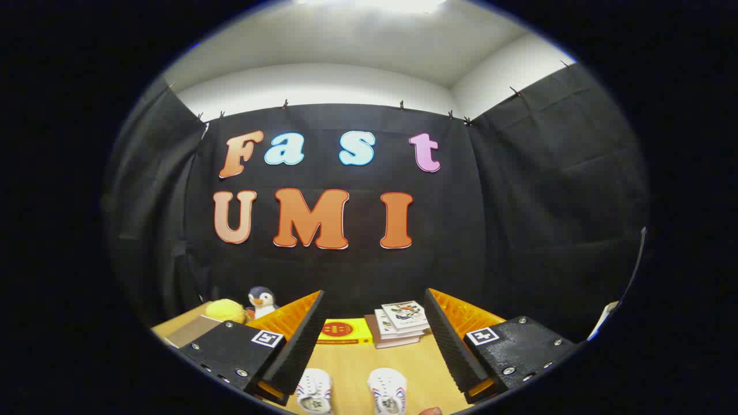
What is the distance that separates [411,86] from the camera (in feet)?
4.901

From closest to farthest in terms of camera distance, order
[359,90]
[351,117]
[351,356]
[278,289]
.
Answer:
[351,356] < [278,289] < [351,117] < [359,90]

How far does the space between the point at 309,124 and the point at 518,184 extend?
1296 millimetres

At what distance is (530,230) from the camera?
30.00 inches

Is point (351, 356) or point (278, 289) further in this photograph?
point (278, 289)

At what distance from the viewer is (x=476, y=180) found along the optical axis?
3.589 feet

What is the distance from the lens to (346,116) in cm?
101.3

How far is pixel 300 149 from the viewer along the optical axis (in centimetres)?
92.7

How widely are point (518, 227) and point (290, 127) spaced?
1.479 m

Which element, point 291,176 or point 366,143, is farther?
point 366,143

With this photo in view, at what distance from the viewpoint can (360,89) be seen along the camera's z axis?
1348mm

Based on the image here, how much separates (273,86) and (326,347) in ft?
7.228

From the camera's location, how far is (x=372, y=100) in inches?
52.76

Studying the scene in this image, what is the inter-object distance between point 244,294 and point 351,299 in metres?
0.594

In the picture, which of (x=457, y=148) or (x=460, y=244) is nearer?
(x=460, y=244)

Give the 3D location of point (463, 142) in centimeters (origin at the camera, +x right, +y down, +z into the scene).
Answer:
(61.7, -58.5, 113.7)

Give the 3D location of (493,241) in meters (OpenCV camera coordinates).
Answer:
(0.708, 0.182, 0.966)

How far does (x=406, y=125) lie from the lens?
107.3 centimetres

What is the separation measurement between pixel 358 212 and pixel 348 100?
115.7 centimetres

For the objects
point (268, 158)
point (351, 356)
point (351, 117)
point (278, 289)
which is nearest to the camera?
point (351, 356)

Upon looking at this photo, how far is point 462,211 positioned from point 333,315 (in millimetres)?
959

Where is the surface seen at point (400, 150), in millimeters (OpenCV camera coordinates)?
(144, -430, 1025)

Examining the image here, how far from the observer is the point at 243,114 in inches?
35.90
